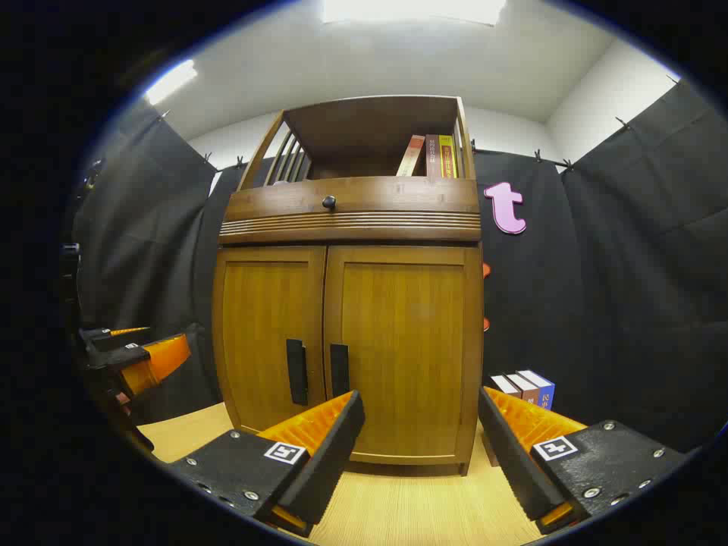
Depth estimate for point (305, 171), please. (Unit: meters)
Around 0.972 meters.
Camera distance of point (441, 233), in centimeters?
Around 42.0 centimeters.
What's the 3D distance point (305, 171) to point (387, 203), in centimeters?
Around 69.6 centimeters.
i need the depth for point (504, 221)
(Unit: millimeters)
Around 913 millimeters.
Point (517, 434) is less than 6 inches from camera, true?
Yep.
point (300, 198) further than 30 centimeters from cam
Yep.
